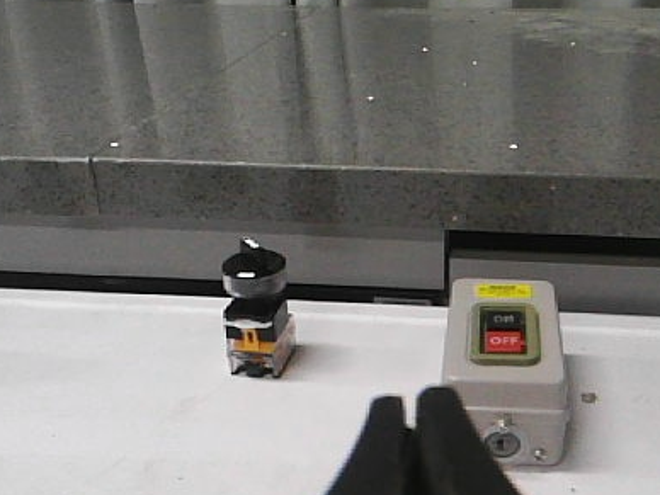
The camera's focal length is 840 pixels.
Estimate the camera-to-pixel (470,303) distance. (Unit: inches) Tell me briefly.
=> About 17.4 in.
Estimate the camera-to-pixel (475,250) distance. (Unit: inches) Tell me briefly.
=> About 21.3 in.
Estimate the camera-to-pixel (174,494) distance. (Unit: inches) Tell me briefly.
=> About 15.7 in.
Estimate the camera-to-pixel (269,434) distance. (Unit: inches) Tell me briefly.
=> About 17.0 in.
